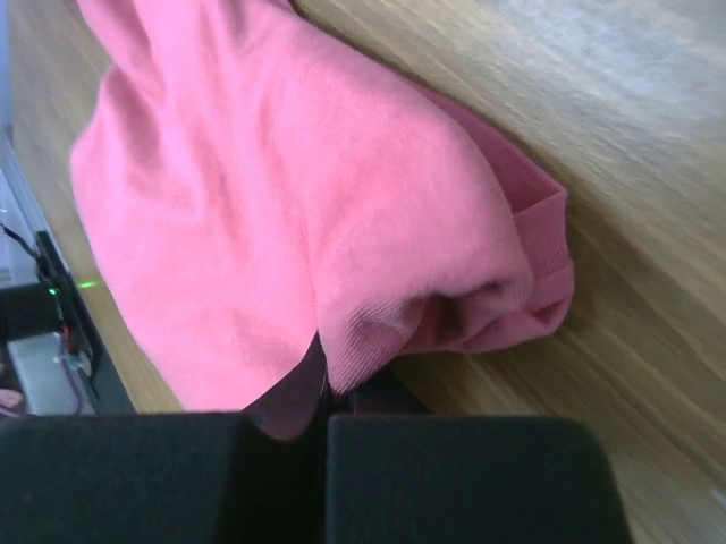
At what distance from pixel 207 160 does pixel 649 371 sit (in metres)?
0.192

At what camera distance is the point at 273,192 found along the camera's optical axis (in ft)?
0.572

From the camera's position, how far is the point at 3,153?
629 millimetres

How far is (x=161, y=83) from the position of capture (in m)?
0.231

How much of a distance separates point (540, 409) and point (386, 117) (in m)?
0.101

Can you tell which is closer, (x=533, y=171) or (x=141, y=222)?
(x=533, y=171)

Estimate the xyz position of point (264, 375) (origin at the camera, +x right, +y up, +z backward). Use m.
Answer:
(-0.043, -0.043, -0.188)

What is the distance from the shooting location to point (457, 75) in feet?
0.449

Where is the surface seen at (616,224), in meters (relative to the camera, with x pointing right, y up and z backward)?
(0.065, 0.013, -0.115)

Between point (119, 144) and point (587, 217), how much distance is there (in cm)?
22.9

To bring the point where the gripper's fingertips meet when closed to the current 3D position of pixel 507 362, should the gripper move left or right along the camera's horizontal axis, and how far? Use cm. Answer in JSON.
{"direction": "right", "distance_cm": 5.2}

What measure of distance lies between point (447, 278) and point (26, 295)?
0.557 m

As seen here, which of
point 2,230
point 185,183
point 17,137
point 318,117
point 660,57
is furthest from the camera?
point 2,230

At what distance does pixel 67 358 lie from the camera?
584 mm

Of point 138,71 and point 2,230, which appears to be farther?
point 2,230

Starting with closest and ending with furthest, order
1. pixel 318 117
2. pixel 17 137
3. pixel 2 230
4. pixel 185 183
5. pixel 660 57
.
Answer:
pixel 660 57, pixel 318 117, pixel 185 183, pixel 17 137, pixel 2 230

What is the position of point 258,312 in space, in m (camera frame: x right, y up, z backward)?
(-0.046, -0.016, -0.191)

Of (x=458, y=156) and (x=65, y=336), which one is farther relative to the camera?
(x=65, y=336)

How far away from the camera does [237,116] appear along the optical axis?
18.8 centimetres

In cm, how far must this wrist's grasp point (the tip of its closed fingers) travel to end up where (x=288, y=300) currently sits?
3.8

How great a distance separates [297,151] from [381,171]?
0.044 m

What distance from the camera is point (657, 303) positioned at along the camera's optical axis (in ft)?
0.368

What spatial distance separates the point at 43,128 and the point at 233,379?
1.424 ft

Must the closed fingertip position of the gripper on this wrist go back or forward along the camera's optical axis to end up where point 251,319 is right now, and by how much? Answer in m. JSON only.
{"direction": "forward", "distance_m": 0.045}

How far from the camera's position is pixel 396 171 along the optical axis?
11.9cm

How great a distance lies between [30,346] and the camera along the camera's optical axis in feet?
2.066

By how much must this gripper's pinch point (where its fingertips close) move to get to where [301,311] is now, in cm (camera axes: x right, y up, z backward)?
(-1.9, 0.6, -2.3)
